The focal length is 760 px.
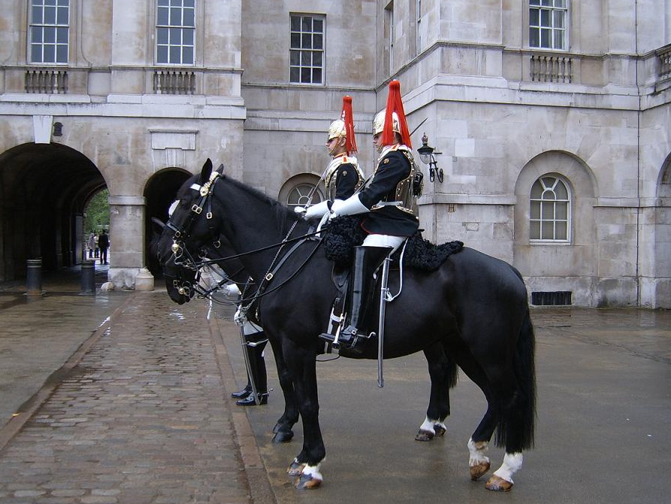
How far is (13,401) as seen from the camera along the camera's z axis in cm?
788

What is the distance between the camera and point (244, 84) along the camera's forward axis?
76.8 feet

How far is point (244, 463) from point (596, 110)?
16.3 metres

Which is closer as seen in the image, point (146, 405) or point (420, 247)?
point (420, 247)

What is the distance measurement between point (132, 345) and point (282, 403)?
460cm

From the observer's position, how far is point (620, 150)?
1945 cm

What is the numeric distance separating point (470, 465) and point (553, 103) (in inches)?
595

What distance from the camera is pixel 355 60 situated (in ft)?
79.5

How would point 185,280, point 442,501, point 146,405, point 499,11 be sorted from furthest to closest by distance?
point 499,11 → point 146,405 → point 185,280 → point 442,501

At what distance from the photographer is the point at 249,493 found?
5155 mm

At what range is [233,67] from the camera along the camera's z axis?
21.8m

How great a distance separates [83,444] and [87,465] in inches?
24.7

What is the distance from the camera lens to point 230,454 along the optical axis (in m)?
6.09

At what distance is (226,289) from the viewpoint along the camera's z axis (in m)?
7.11

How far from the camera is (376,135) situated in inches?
240

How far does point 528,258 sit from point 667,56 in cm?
598

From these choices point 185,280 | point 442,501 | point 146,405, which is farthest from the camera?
point 146,405

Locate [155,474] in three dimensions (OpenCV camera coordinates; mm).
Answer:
(-1308, 1617, 5553)

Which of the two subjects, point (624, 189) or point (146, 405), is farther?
point (624, 189)

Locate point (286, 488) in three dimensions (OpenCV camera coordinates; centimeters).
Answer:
(-34, 164, 530)

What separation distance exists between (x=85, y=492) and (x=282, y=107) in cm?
1955

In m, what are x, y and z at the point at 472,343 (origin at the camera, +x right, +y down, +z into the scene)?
(0.99, 0.66, 5.55)

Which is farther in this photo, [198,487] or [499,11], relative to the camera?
[499,11]
